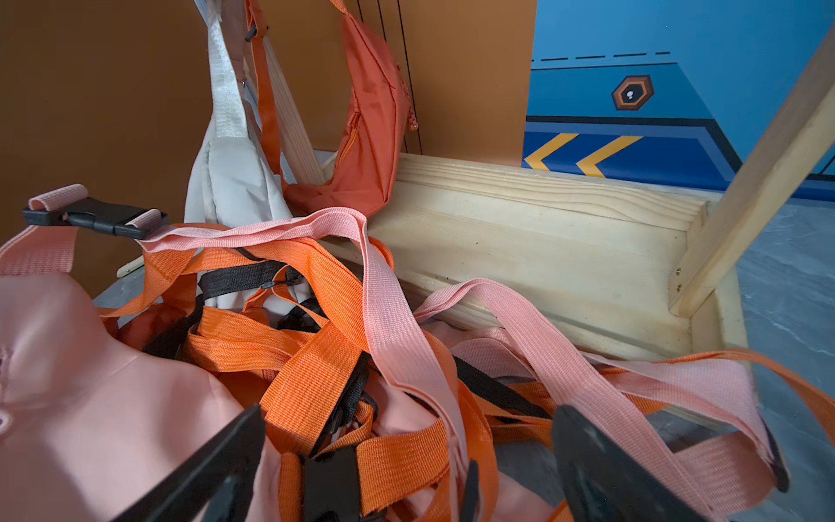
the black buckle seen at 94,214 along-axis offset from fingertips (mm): 119
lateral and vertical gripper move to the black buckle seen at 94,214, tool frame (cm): 20.9 left, 2.4 up
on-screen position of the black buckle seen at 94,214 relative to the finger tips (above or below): above
